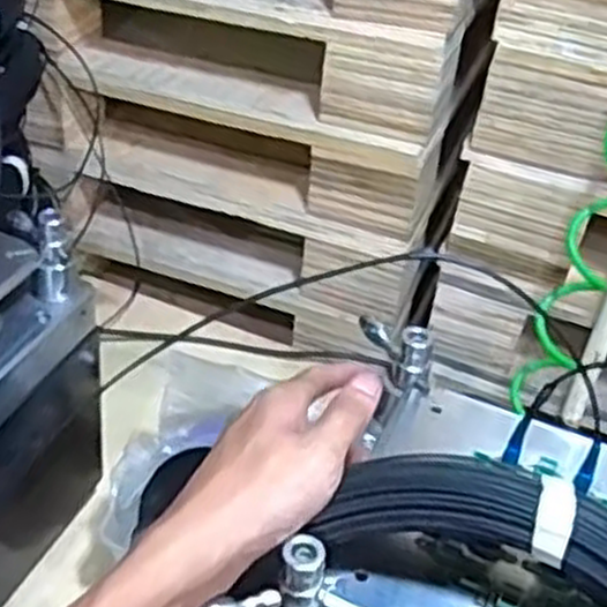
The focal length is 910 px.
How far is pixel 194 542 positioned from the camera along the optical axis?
39.5 centimetres

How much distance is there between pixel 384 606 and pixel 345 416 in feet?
0.291

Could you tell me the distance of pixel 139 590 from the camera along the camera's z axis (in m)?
0.379

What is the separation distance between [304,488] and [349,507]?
2.8 centimetres

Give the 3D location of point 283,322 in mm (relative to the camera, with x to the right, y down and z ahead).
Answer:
(-26, 23, 1150)

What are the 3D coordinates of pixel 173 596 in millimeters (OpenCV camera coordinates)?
(-55, 123, 387)

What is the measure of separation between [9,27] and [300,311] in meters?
0.487

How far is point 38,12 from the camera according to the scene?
3.293ft

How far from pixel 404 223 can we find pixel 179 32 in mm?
439

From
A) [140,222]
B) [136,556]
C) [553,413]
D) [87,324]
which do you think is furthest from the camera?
[140,222]

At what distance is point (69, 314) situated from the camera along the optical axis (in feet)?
2.144

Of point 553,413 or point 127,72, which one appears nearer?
point 553,413

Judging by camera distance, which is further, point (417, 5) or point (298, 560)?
point (417, 5)

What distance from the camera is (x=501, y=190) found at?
0.932 meters

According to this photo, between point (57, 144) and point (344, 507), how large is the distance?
0.832 meters

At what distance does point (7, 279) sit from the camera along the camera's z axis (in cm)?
61.3

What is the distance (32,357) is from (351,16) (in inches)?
18.78

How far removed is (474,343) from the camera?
3.367ft

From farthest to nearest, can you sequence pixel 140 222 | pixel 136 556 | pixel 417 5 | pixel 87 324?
pixel 140 222 → pixel 417 5 → pixel 87 324 → pixel 136 556

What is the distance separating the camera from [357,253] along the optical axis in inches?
41.65

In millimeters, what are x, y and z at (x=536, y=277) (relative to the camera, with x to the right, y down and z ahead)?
(235, -28, 962)

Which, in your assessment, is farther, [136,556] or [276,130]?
[276,130]

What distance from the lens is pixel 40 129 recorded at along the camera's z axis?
1.119m
